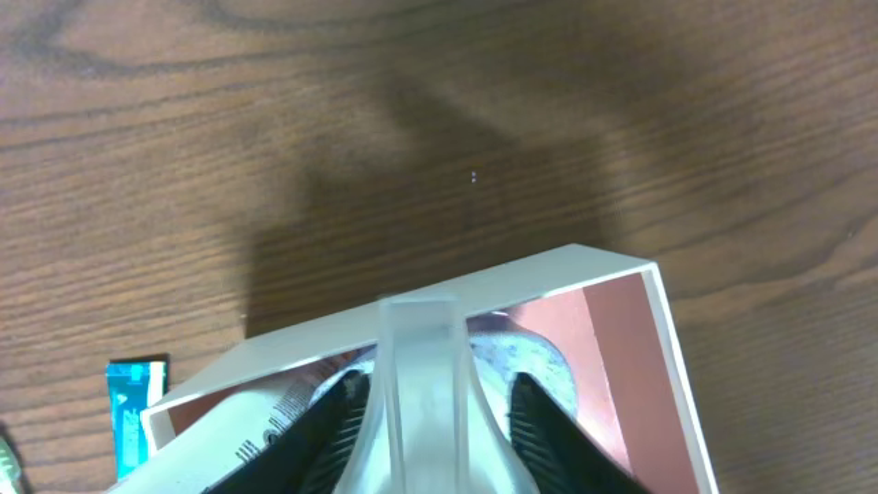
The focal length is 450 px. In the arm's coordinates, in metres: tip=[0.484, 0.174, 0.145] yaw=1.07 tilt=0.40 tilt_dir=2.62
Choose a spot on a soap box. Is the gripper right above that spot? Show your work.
Soap box: pixel (635, 419)
Where the gripper would land: (433, 408)
Error right in the picture ≈ 0.102 m
Error up in the picture ≈ -0.055 m
Picture right, in the arm's axes = (cos(yaw), sin(yaw)) = (cos(1.07), sin(1.07)) = (0.480, 0.877)
Picture up, in the arm's axes = (-sin(yaw), cos(yaw)) = (-0.877, 0.480)
Move = error right × picture right + error up × picture up = 0.102 × (0.480, 0.877) + (-0.055) × (-0.877, 0.480) = (0.097, 0.063) m
Target = tip + move = (0.484, 0.174) + (0.097, 0.063) = (0.581, 0.237) m
Distance to move = √(0.097² + 0.063²) = 0.116 m
Lined up (within 0.02 m)? 0.116 ≥ 0.02, so no
